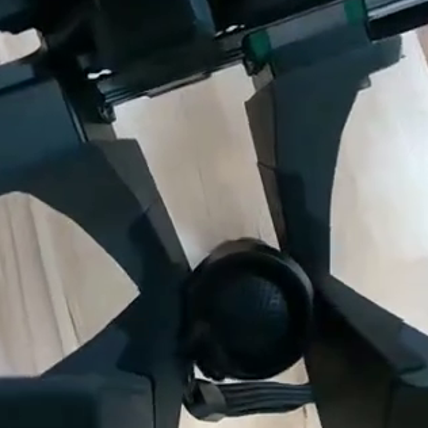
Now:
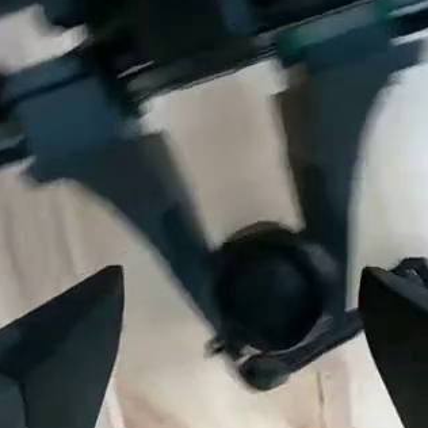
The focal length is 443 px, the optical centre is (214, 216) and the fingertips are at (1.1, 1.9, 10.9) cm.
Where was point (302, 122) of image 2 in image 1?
[271, 127]
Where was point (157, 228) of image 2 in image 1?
[123, 243]
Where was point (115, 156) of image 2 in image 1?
[79, 165]
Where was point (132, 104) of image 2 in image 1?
[96, 109]
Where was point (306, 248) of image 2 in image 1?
[291, 268]
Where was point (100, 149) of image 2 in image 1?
[63, 158]
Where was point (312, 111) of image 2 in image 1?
[281, 116]
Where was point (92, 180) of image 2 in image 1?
[53, 186]
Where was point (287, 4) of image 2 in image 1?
[257, 4]
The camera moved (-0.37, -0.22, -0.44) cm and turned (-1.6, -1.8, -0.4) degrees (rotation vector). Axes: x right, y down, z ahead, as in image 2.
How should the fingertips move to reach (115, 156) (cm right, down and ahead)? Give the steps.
Same point in image 1: (79, 165)
Lens distortion: small
With the camera's turn undone = (79, 165) rotated by (1.6, 1.8, 0.4) degrees = (94, 152)
Disparity in x = 94 - 115 = -21 px
Pixels from centre = 94 - 214 = -120 px
Depth = (focal length · move right - pixels from centre · move ahead) / disparity = (443 · (-0.37) - (-120) · (-0.44)) / (-21) = (-163.91 - 52.8) / (-21) = -216.71 / (-21) = 10.3 cm
Right of the camera = (x - centre x) · depth / focal length = (115 - 214) · 10.3 / 443 = -2.3 cm
Down from the camera = (y - centre y) · depth / focal length = (156 - 216) · 10.3 / 443 = -1.4 cm
From the fingertips = (right, down, depth) - fingertips = (-2.3, -1.4, 10.3) - (1.1, 1.9, 10.9) = (-3.4, -3.3, -0.6) cm
Would the fingertips close on that exact spot? no
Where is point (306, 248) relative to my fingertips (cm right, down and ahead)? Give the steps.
Same point in image 1: (291, 268)
Lens distortion: small
With the camera's turn undone = (291, 268) rotated by (1.6, 1.8, 0.4) degrees = (305, 256)
Disparity in y = 256 - 248 = 8 px, too small to triangulate
Estimated depth ≈ 11.9 cm
Right of the camera = (x - centre x) · depth / focal length = (306 - 214) · 11.9 / 443 = 2.5 cm
Down from the camera = (y - centre y) · depth / focal length = (248 - 216) · 11.9 / 443 = 0.9 cm
From the fingertips = (right, down, depth) - fingertips = (2.5, 0.9, 11.9) - (1.1, 1.9, 10.9) = (1.4, -1.0, 1.0) cm
Would the fingertips close on that exact spot? maybe
